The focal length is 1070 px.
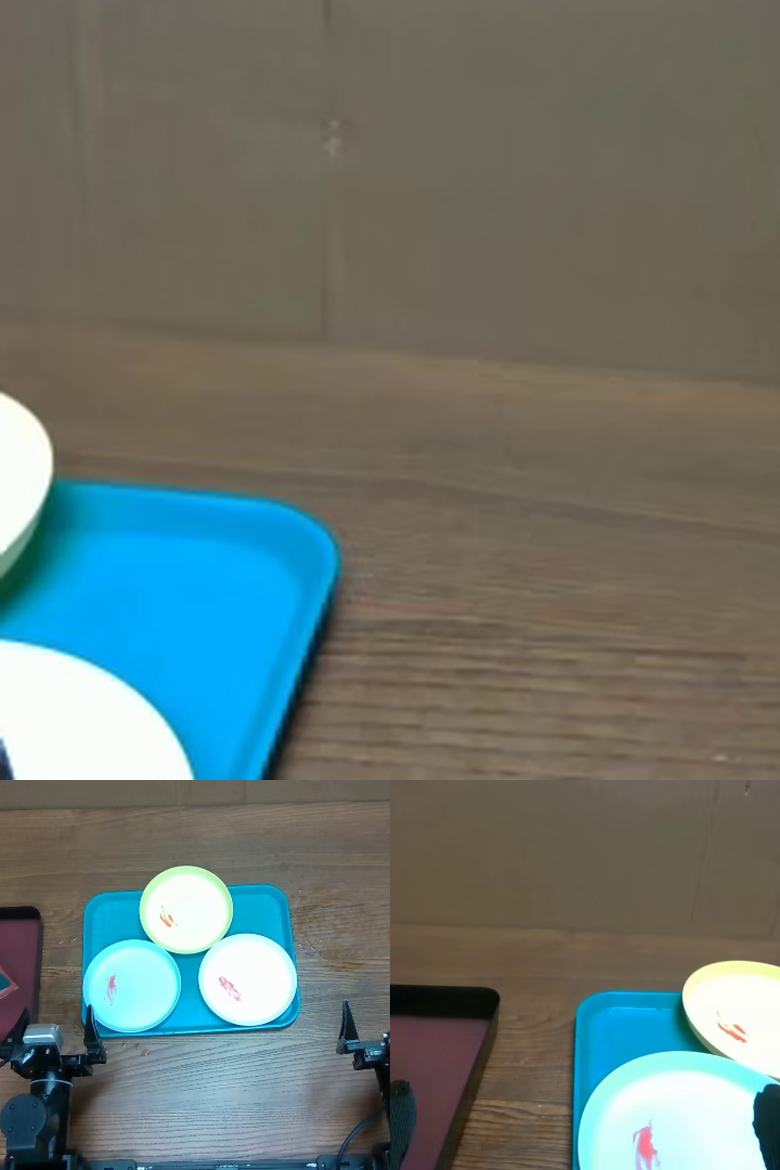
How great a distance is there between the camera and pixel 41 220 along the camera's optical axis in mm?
674

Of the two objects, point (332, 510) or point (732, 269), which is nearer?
point (332, 510)

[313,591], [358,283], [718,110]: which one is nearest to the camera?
[313,591]

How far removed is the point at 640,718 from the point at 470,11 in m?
0.379

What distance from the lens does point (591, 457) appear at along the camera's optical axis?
519mm

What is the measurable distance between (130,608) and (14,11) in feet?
1.248

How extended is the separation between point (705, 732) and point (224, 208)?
1.376 feet

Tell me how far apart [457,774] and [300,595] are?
10.9 centimetres

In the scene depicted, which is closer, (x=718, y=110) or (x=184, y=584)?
(x=184, y=584)

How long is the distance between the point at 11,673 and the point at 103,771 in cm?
5.3

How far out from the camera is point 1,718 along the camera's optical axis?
34.1 cm

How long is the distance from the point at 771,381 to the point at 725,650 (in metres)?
0.255

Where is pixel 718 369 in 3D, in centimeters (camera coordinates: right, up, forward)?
(19.3, 1.3, 60.3)

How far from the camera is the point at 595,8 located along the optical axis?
0.545 m

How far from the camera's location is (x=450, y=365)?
2.033 feet

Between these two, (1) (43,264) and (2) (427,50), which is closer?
(2) (427,50)

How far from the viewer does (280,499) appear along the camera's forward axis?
48.8 centimetres

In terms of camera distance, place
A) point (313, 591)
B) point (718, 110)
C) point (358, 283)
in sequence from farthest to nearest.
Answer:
1. point (358, 283)
2. point (718, 110)
3. point (313, 591)

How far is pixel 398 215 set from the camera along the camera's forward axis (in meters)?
0.616

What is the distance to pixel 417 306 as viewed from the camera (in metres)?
0.635

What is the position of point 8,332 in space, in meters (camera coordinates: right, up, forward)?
(-0.223, 0.034, 0.664)

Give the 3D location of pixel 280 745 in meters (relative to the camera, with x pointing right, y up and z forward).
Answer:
(-0.034, -0.115, 0.350)

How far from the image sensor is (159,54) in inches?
24.22
